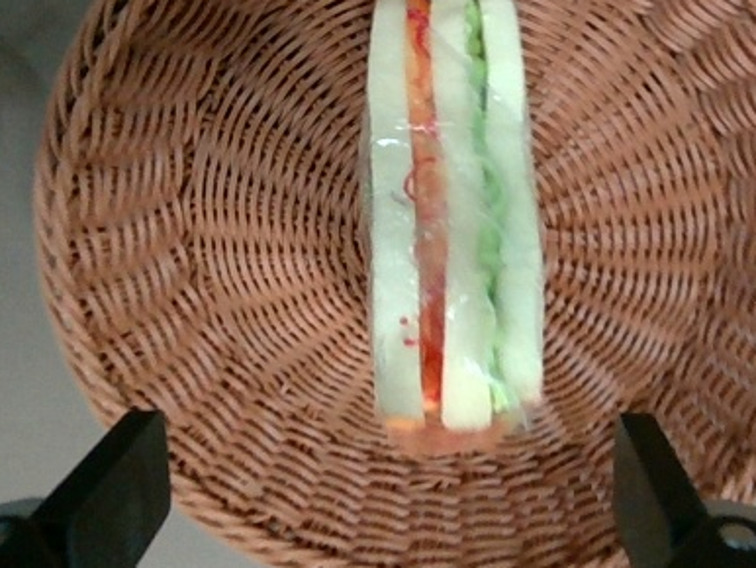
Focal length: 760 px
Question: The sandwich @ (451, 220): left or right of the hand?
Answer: right

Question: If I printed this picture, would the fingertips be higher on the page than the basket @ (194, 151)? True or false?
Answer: false

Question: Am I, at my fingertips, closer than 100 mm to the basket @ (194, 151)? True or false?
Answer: false

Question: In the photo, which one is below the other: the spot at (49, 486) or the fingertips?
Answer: the spot at (49, 486)

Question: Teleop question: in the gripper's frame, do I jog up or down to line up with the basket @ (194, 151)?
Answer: up

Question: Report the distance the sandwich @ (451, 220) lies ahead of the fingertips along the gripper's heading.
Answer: about 59 mm

